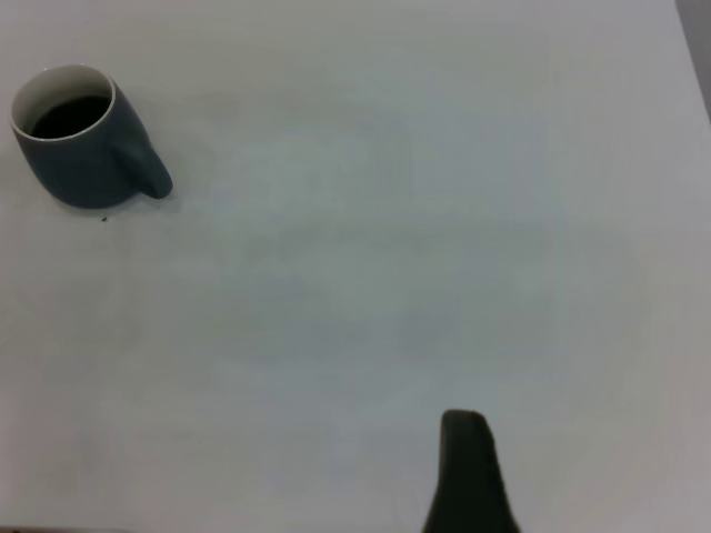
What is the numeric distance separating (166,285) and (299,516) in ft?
0.658

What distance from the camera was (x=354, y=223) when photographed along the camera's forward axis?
55.0 centimetres

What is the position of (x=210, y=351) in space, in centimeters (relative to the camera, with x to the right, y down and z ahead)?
(-10.1, 5.8, 49.4)

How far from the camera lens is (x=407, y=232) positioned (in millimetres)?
546

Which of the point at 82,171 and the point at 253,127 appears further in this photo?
the point at 253,127

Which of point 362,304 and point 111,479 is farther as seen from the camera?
point 362,304

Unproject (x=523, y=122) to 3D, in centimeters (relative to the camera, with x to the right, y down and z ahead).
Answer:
(15.4, -13.3, 60.1)

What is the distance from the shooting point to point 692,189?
56.7 cm

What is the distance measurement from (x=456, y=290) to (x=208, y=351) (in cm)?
19.2

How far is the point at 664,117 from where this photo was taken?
605 millimetres

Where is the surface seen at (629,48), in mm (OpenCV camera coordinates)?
(265, -213, 646)

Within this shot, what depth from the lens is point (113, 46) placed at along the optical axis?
0.644m

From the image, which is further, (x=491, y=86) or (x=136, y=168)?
(x=491, y=86)

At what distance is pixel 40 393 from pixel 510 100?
0.456 meters

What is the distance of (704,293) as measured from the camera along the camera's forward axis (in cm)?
52.0

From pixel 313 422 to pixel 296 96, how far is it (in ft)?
0.995

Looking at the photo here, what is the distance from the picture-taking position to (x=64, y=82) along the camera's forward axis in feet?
1.791

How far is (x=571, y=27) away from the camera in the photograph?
660 mm

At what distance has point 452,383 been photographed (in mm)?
483

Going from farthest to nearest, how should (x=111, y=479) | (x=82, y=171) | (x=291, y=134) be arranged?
(x=291, y=134) > (x=82, y=171) > (x=111, y=479)

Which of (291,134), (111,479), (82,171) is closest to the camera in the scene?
(111,479)

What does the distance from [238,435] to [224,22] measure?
1.339ft

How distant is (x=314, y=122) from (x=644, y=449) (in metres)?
0.370
